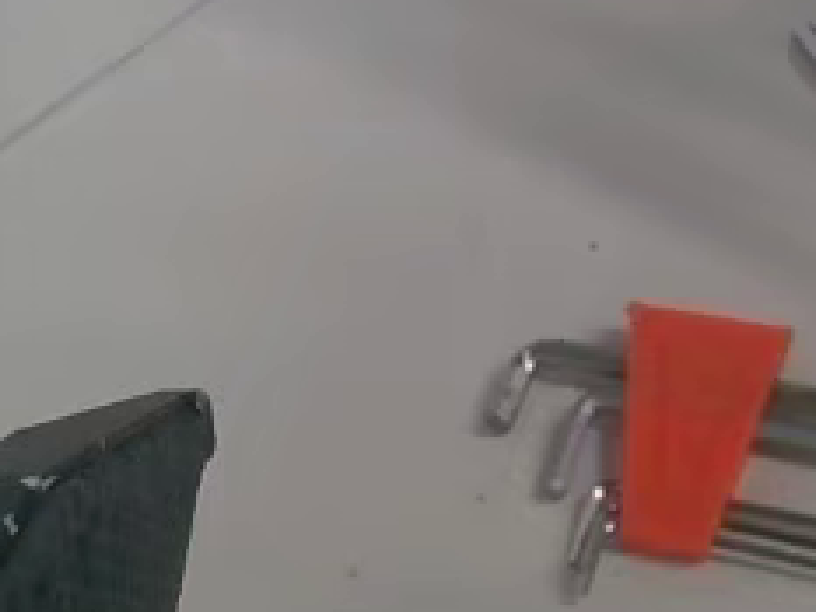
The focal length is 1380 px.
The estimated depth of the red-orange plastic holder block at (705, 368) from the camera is 24 centimeters.
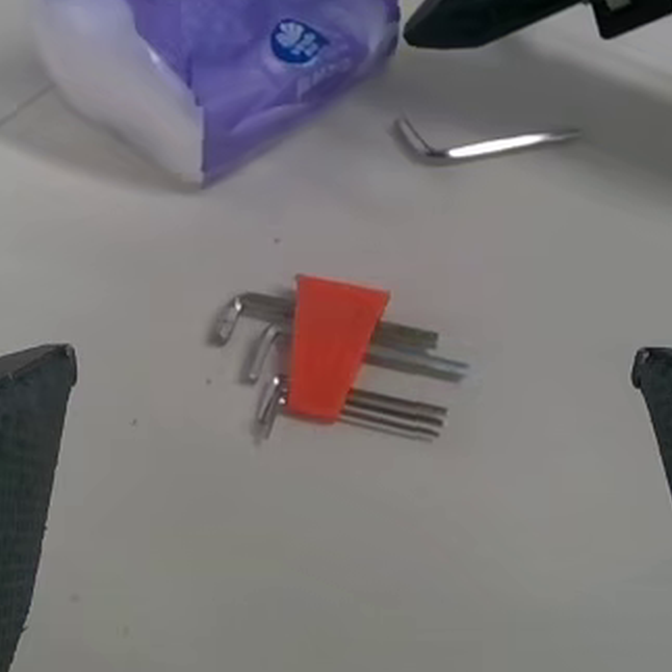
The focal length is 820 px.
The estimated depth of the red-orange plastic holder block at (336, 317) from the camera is 24 centimeters.
